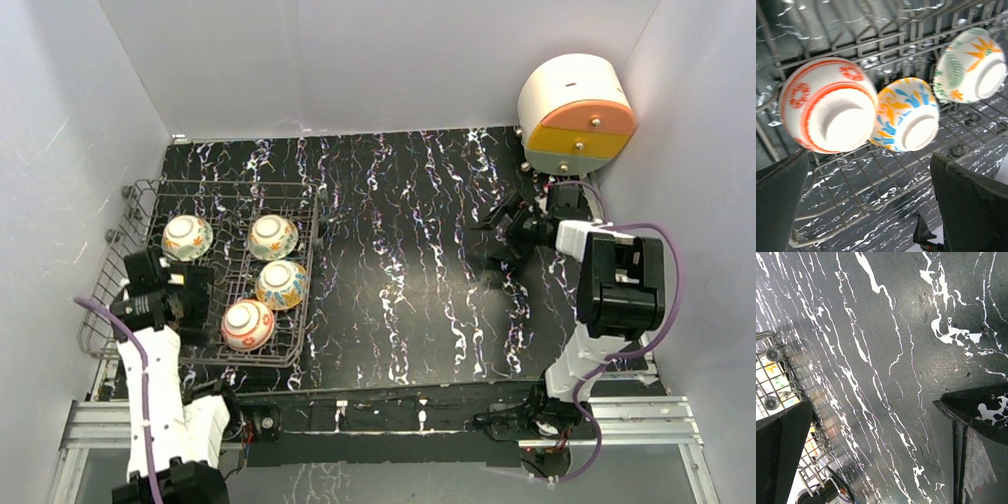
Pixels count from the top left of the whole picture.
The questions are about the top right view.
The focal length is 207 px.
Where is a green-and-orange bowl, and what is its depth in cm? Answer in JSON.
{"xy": [969, 74], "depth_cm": 27.7}
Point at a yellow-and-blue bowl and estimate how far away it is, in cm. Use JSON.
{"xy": [906, 121], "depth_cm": 25.7}
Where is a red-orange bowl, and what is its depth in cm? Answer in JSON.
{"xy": [830, 113], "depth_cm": 18.9}
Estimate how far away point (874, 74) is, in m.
0.261
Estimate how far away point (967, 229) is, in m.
0.089
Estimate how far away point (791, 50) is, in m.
0.200
